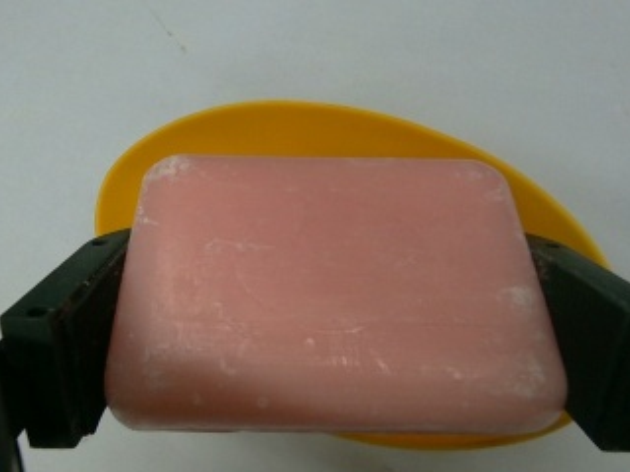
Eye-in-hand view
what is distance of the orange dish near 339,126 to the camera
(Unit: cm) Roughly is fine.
11 centimeters
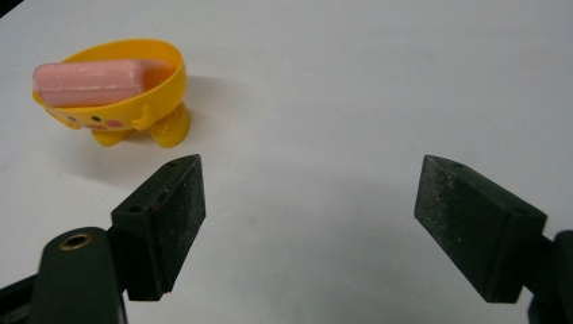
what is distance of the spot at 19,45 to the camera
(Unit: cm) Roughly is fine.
41 centimeters
